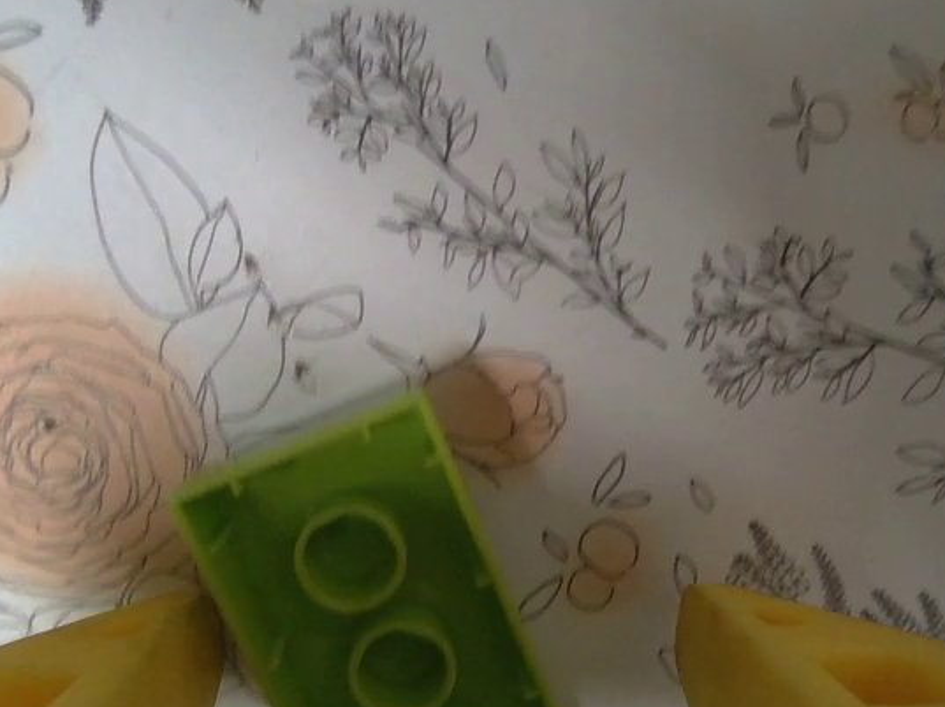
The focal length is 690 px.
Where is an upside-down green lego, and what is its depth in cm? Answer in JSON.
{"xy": [375, 614], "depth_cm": 8.8}
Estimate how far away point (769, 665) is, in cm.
7.0
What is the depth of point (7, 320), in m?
0.086
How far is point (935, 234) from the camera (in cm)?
9.2
